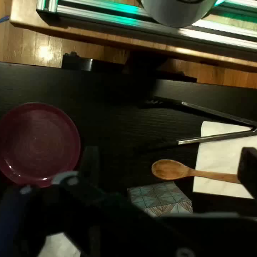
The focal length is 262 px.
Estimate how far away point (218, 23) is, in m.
0.548
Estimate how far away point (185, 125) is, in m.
0.597
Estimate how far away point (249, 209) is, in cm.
61.6
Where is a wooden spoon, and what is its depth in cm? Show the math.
Position in the image: (173, 169)
Endpoints: (151, 168), (226, 173)
Size in the image = √((226 − 151)² + (173 − 168)²) = 75 px
Physical size ≈ 17.6 cm
Distance from the camera = focal length × physical size / size in the image = 262 × 17.6 / 75 = 61.5 cm
